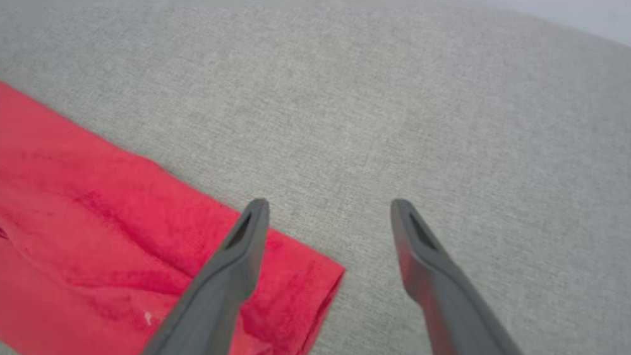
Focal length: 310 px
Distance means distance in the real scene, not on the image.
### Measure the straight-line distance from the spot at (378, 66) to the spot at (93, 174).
9.5 inches.

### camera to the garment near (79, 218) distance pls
8.4 inches.

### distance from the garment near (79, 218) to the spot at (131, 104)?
3.9 inches.

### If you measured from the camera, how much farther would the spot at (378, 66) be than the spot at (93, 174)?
1.7 inches.

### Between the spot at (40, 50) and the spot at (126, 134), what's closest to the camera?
The spot at (126, 134).

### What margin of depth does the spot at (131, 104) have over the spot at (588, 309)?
2.9 inches.

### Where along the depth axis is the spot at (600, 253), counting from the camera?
7.7 inches.

